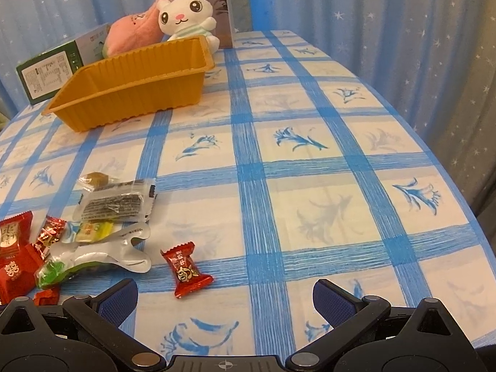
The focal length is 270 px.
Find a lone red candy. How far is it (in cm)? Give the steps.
Position in the image: (186, 270)
Edges: (179, 245), (195, 291)
Span in the image = √((195 - 179)² + (291 - 245)²) = 49 px
Real span ≈ 3.7 cm
Distance from the camera = focal length · real span / span in the image = 270 · 3.7 / 49 = 20.4 cm
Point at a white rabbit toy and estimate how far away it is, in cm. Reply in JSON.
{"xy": [186, 15], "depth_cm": 44.0}
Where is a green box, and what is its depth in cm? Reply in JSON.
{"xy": [47, 73], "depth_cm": 50.0}
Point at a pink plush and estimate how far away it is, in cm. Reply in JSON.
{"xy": [133, 33], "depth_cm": 51.9}
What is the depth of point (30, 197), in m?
0.304
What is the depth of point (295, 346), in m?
0.163
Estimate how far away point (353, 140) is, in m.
0.292
